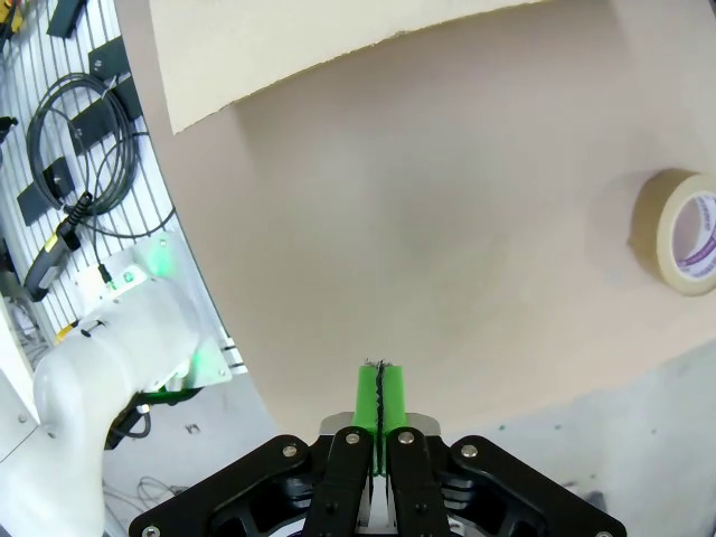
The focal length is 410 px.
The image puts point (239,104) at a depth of 0.326 meters.
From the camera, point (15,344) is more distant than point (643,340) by 0.216 meters.
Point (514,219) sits 0.331 meters from the camera.
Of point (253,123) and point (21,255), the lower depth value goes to point (253,123).
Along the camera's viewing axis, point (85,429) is 0.324 meters out.
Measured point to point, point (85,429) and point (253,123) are 0.342 meters apart.
